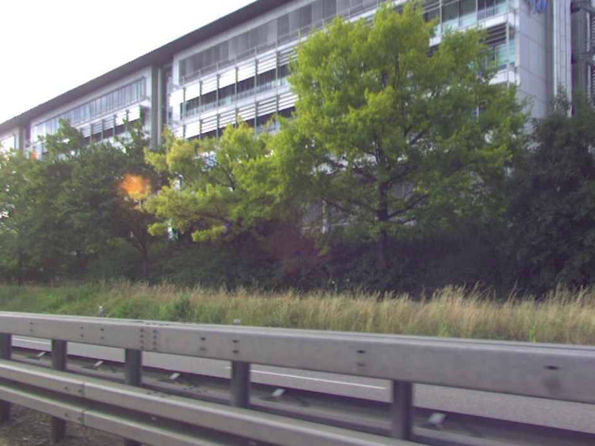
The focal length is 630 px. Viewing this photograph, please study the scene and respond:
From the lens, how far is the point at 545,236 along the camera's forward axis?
2195 centimetres

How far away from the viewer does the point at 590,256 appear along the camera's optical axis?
21.0 meters

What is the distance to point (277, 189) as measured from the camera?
105 ft

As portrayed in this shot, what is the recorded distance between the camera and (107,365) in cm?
1272

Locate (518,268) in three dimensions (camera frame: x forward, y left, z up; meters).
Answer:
(24.95, -9.00, -1.76)

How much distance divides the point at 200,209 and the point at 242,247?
3825 millimetres

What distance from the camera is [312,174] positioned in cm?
2703

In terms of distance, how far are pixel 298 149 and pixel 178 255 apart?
57.7 feet

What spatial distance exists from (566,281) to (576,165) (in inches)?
162

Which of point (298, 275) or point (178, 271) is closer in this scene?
point (298, 275)

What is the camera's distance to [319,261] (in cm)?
2968

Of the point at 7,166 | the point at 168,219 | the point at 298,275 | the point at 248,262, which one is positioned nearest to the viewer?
the point at 298,275

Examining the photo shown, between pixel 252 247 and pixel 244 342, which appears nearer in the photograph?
pixel 244 342

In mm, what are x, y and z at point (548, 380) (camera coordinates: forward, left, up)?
(10699, -4438, -2693)

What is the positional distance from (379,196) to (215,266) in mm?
10982

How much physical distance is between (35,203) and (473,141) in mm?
37999

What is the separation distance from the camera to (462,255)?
89.4 feet

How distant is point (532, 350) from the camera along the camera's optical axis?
49.7ft

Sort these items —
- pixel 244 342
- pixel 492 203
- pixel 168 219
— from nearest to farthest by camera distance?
pixel 244 342
pixel 492 203
pixel 168 219

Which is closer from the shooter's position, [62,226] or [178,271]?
[178,271]

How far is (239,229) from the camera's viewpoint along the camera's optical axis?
33701 millimetres

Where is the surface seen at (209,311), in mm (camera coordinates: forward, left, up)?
(25826, 3504, -3462)

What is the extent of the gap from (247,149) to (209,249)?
24.0 ft
